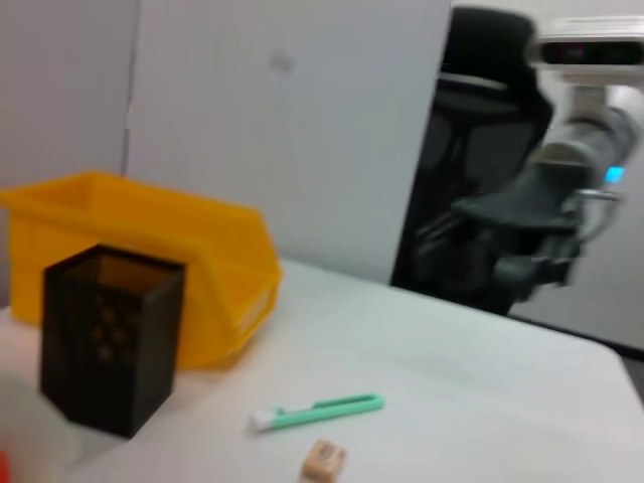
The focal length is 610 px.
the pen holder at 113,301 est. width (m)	0.091
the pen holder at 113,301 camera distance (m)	0.387
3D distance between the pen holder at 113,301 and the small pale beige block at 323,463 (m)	0.175
